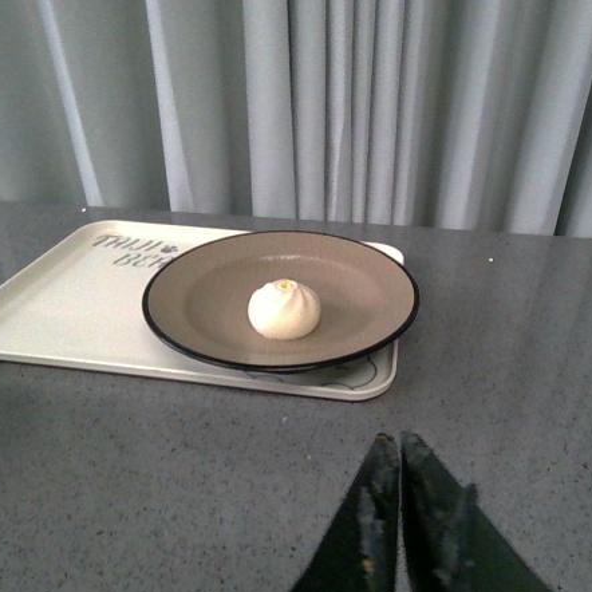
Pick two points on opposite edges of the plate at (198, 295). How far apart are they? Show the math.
Physical size ≈ 21.9 cm
Opposite edges: (142, 302), (418, 302)
Size in the image = 418 − 142 = 276 px
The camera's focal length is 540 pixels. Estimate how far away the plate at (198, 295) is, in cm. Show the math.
Distance = focal length × physical size / size in the image = 540 × 21.9 / 276 = 42.8 cm
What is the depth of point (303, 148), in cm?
64.3
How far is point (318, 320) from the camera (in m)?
0.429
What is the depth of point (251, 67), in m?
0.596
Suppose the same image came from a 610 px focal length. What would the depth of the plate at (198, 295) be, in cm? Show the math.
Distance = focal length × physical size / size in the image = 610 × 21.9 / 276 = 48.4 cm
